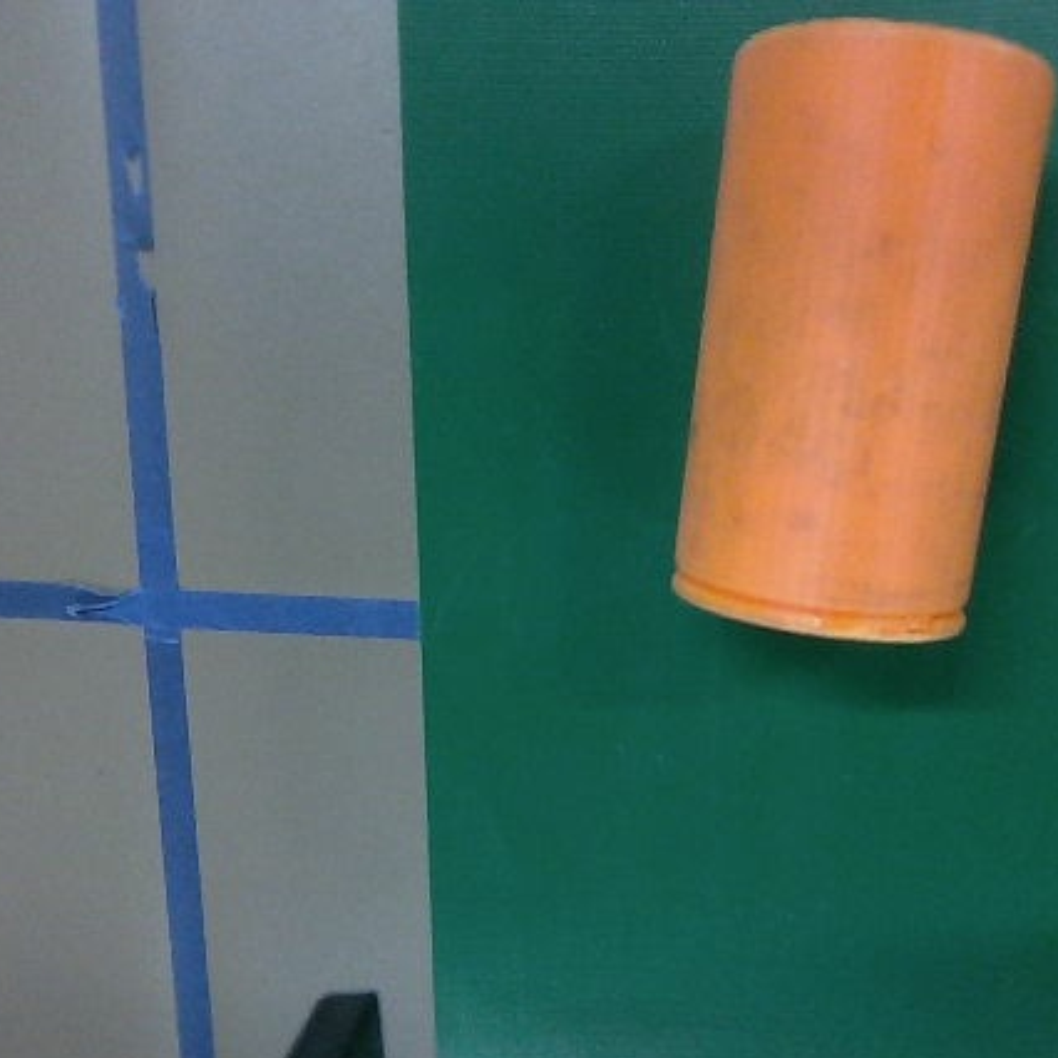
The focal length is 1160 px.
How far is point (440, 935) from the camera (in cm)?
21.9
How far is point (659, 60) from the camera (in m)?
0.186
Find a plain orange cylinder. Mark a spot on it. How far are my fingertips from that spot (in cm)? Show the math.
Where the fingertips would meet: pixel (725, 1012), depth ≈ 16.0 cm
Plain orange cylinder: pixel (880, 137), depth ≈ 15.2 cm
Ahead = object depth - fingertip depth = 15.2 - 16.0 = -0.8 cm
Right of the fingertips ≈ 2.0 cm
Down from the fingertips ≈ -11.8 cm
Total distance = √(ahead² + right² + down²) = √((-0.8)² + 2.0² + (-11.8)²) = 12.0 cm
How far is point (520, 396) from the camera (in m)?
0.198
